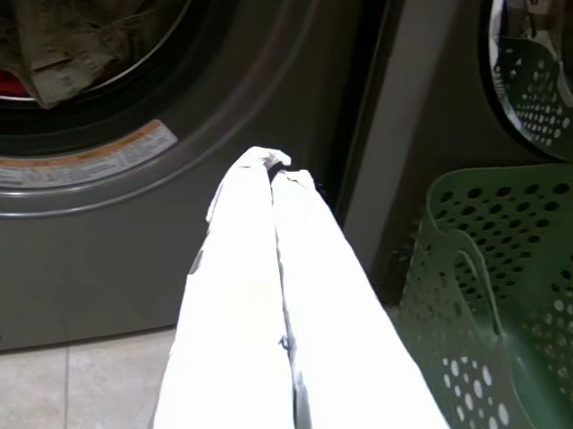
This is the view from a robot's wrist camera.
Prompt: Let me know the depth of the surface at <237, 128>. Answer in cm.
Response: 64.0

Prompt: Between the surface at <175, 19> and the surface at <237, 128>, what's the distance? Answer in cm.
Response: 15.9

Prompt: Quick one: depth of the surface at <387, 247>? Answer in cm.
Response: 84.5

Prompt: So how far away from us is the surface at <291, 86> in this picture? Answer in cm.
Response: 62.2

